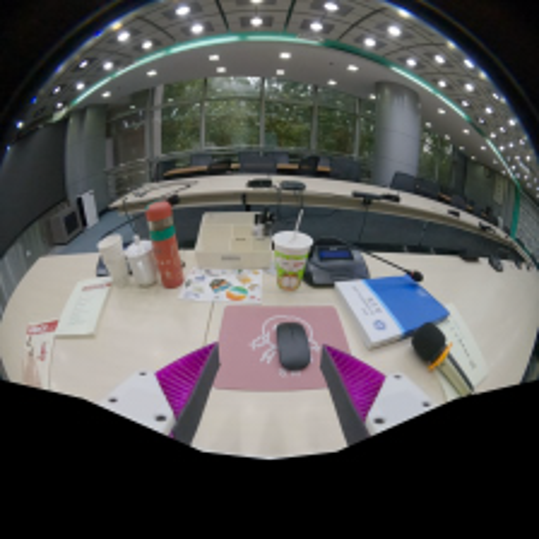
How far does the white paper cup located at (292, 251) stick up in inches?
Its top is 5.3 inches up.
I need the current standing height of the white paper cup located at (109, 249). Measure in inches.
It's 5.6 inches tall.
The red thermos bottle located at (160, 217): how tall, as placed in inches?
It stands 8.5 inches high.
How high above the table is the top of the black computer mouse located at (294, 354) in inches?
Its top is 0.8 inches up.
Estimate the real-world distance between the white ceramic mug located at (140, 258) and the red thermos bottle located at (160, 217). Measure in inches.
Looks like 4.9 inches.
